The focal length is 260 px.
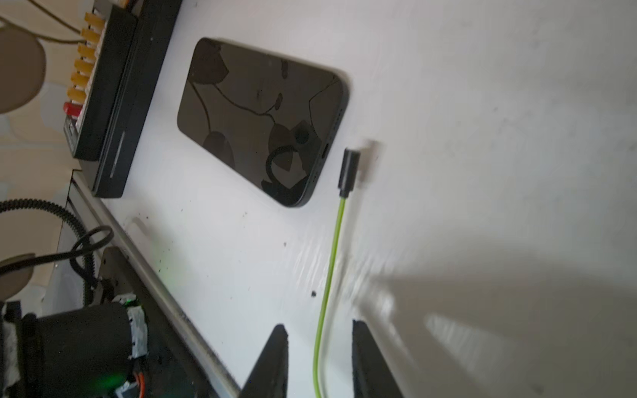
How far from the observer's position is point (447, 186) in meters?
0.102

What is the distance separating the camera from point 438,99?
106mm

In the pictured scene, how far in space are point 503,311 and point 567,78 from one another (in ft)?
0.249

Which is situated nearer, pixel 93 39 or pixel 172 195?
pixel 172 195

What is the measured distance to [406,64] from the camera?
0.114 m

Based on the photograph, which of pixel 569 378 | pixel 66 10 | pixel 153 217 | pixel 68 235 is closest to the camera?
pixel 569 378

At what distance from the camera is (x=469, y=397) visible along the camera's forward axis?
9.4 cm

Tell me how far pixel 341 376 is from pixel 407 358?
0.111ft

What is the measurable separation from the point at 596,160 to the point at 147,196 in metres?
0.299

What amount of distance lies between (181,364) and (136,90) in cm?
23.6

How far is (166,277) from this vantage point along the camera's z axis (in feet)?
0.694

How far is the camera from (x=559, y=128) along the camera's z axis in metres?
0.085

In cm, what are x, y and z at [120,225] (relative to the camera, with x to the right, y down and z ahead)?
(-21.7, 2.7, 27.6)

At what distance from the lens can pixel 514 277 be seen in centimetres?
8.9

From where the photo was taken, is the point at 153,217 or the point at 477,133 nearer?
the point at 477,133

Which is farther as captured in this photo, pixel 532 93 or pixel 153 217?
pixel 153 217

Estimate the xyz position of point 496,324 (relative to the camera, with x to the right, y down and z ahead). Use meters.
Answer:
(0.062, 0.041, 0.092)

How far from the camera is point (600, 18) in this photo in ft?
0.267

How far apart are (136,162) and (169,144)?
0.069 m

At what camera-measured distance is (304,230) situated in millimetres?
138

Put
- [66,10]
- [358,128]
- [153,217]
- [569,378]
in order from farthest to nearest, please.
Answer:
[66,10], [153,217], [358,128], [569,378]

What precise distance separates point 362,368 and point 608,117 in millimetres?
103

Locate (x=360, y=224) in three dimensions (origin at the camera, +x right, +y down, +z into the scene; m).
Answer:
(0.020, 0.011, 0.121)
